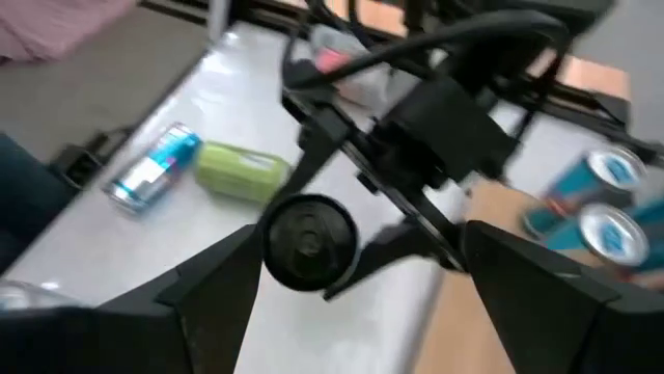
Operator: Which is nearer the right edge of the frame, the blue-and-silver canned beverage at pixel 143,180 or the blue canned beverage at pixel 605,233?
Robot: the blue canned beverage
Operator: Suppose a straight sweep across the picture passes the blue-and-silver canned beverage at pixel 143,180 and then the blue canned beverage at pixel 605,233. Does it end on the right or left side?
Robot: right
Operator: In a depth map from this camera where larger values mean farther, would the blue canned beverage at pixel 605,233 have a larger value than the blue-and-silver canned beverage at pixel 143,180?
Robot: no
